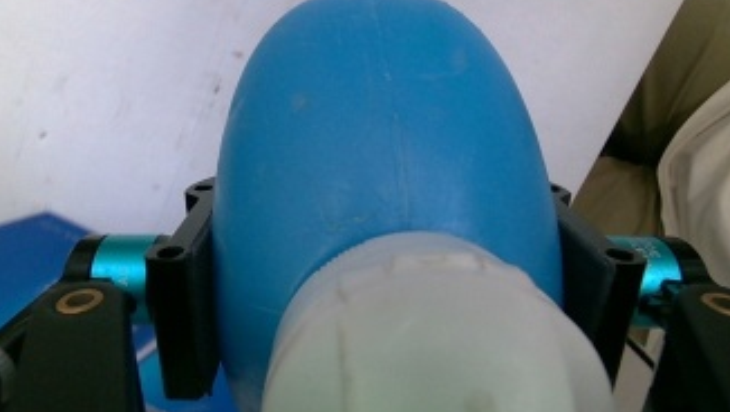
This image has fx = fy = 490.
1. Range to the bottle at pixel (381,166) (centimetres)?
Approximately 8.1 centimetres.
2. From the camera, how far is the surface at (157,164) (centimetres)?
The camera is 38.2 centimetres from the surface at (157,164).
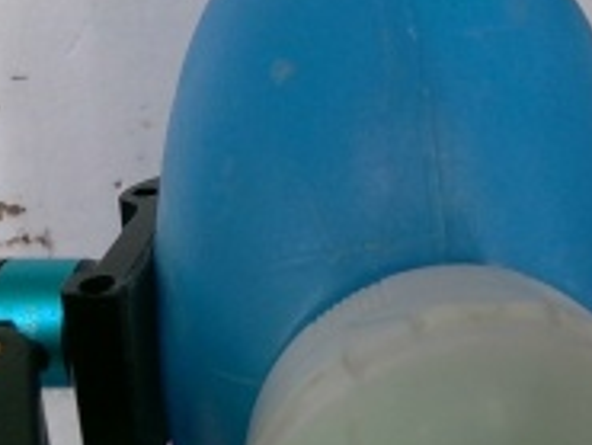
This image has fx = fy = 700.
3. Range to the surface at (292,145) (centimetres)?
Approximately 8.1 centimetres.
4. From the camera, how far is the surface at (520,232) (centimetres)?
The camera is 7.8 centimetres from the surface at (520,232).
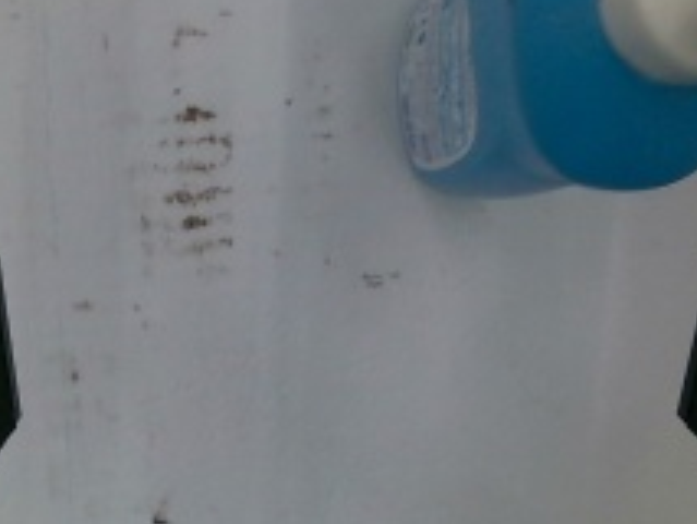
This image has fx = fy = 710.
5. Range to the surface at (665,116) (centimetres)?
Approximately 13.9 centimetres.
6. From the camera, how far is the bottle at pixel (548,57) (centimetres)?
The camera is 14.3 centimetres from the bottle at pixel (548,57).
